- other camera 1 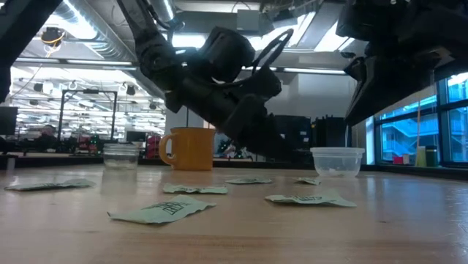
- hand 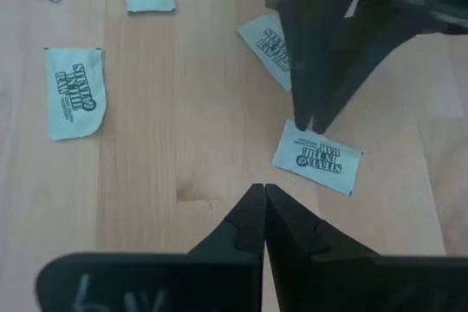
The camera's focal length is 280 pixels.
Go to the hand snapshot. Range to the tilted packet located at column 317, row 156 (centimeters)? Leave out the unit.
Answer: 19.8
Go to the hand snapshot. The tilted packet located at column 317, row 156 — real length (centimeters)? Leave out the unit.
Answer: 6.1
